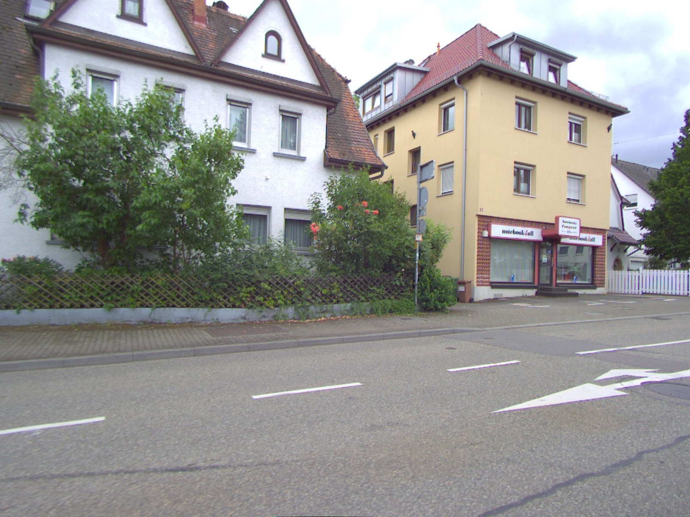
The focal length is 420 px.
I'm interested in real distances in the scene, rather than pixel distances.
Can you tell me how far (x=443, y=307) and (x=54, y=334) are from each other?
32.7 feet

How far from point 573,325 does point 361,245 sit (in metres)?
5.77

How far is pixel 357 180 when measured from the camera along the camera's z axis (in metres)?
12.2

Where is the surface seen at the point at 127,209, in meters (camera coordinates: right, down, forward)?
(-4.59, -1.00, 8.77)

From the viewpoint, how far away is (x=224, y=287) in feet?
33.4

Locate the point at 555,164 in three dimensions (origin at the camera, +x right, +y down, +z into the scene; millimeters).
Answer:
(9936, -4280, 20587)

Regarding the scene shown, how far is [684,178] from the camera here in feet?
82.3

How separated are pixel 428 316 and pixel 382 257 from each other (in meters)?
2.30

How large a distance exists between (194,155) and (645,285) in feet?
79.9

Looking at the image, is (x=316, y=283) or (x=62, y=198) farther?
(x=316, y=283)

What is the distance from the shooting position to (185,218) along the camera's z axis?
1023 centimetres

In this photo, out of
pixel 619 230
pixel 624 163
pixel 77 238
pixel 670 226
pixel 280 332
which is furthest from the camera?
pixel 624 163

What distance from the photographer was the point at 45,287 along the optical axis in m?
9.77

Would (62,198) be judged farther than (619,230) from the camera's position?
No

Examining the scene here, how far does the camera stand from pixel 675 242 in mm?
24980

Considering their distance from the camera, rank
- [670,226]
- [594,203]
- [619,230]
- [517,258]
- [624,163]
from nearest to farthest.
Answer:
[517,258] < [594,203] < [670,226] < [619,230] < [624,163]

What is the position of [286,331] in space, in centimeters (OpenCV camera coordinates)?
(-125, 149, 890)

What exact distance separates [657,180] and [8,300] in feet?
109

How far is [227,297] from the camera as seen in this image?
33.1 ft

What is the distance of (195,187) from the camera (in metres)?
8.41

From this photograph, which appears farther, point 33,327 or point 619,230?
point 619,230

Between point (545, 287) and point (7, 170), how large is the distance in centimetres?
1996

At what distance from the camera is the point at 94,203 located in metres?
8.65
